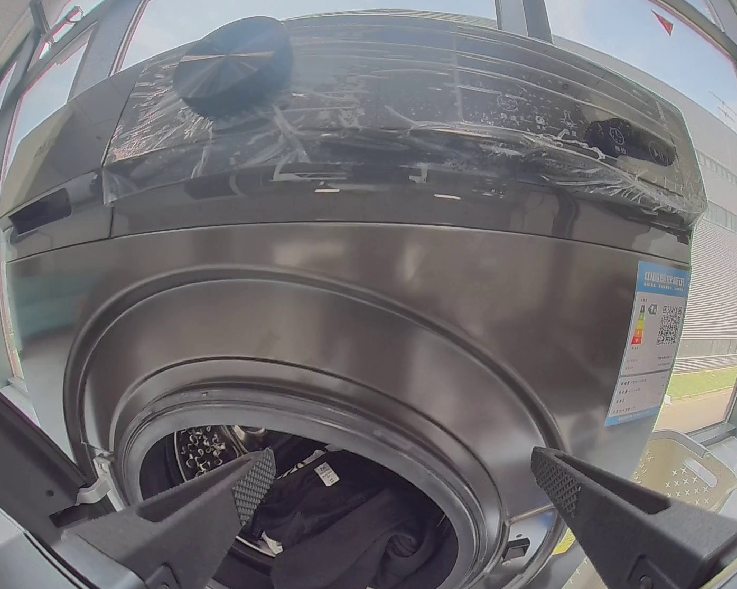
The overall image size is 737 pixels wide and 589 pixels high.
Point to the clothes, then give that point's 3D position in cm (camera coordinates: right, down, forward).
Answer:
[339,533], at (-3.4, 22.9, 21.0)

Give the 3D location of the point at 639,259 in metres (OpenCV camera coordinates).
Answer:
(0.155, -0.023, 0.114)

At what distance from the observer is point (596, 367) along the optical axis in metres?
0.13

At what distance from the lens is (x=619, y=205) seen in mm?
107

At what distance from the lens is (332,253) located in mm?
124

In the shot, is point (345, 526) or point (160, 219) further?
point (345, 526)

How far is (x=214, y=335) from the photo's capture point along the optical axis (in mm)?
139

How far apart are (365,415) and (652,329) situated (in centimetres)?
18.9

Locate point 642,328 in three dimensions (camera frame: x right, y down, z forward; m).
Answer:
(0.168, 0.018, 0.120)

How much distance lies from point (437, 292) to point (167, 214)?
0.14 meters

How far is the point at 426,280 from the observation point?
0.12 metres

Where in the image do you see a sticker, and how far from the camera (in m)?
(650, 343), 0.121 m

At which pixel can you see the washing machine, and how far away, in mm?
[371,311], 130 mm

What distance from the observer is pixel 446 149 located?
108 mm

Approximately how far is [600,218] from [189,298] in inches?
8.62

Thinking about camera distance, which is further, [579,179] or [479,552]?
[479,552]

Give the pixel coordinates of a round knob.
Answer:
(234, 64)

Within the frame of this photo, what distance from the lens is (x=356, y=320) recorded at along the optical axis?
0.13 m

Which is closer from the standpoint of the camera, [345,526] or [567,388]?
[567,388]

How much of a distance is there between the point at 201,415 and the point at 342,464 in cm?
24.4

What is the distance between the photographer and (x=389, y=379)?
13.8cm
